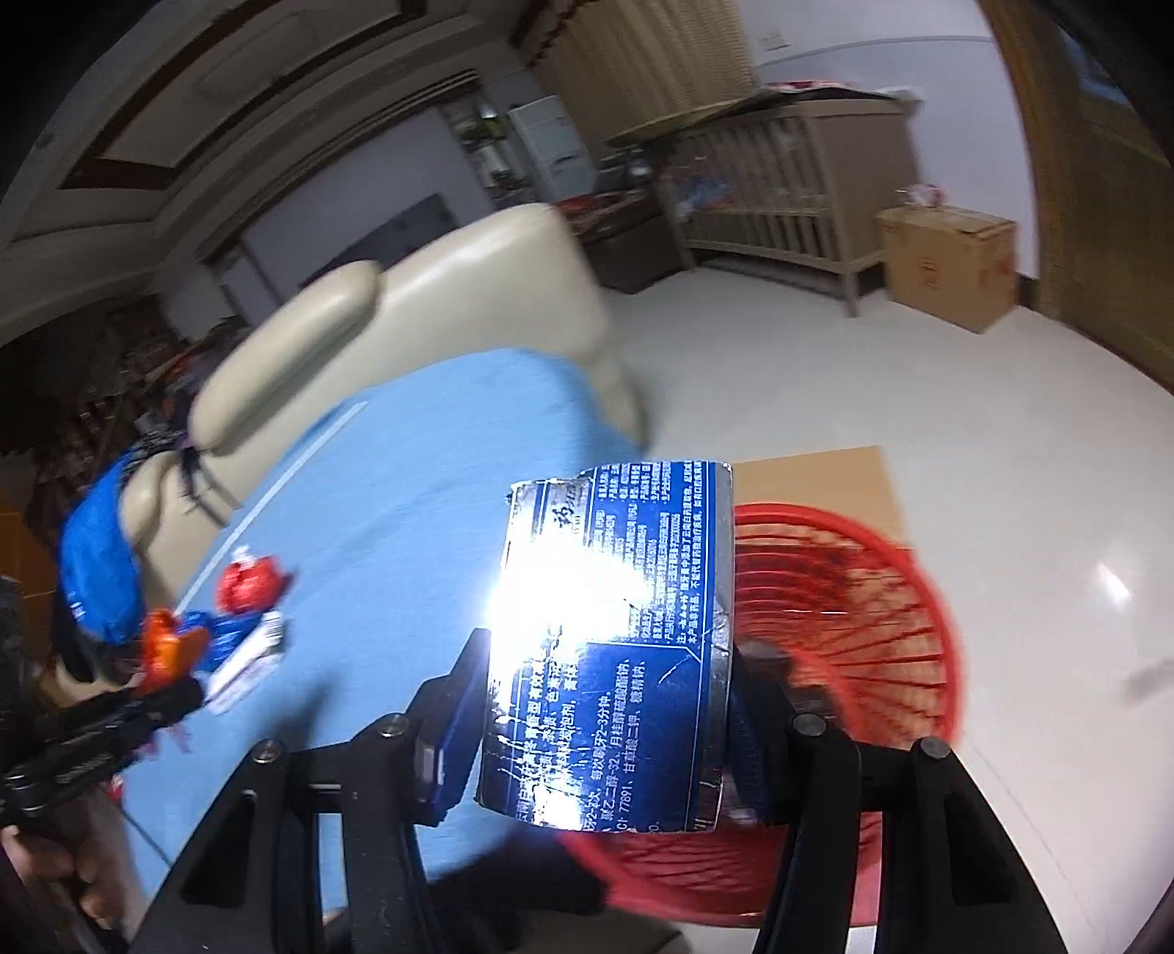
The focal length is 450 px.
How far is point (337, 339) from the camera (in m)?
0.700
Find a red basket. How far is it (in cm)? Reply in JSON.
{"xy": [843, 624], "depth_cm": 29.0}
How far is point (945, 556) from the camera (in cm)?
72.0
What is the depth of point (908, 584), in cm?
21.5
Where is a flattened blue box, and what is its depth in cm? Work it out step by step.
Position in the image: (616, 638)
Endpoints: (492, 634), (730, 653)
Apparent size = sqrt((730 - 492)^2 + (653 - 634)^2) = 239 px
Physical size ≈ 5.3 cm
Depth = focal length * physical size / apparent size = 450 * 5.3 / 239 = 10.0 cm
